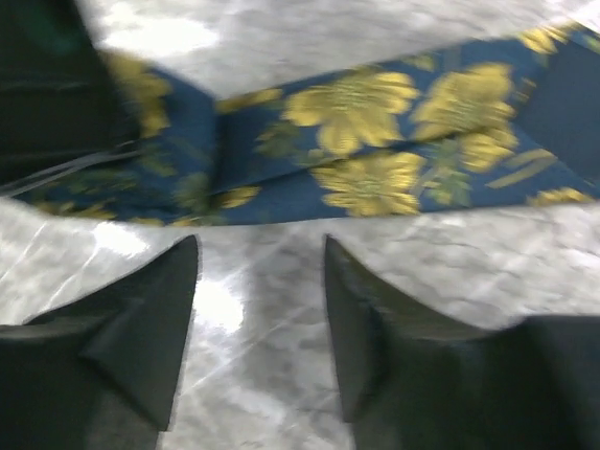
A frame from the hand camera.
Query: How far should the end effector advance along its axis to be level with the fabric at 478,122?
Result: 0.041 m.
